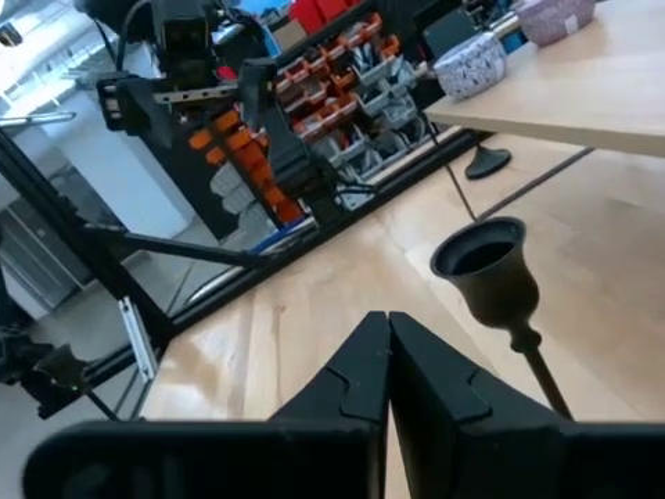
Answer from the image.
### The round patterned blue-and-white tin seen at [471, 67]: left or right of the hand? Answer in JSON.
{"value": "right"}

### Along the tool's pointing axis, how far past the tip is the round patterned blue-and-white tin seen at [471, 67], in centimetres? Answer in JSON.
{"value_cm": 33.9}

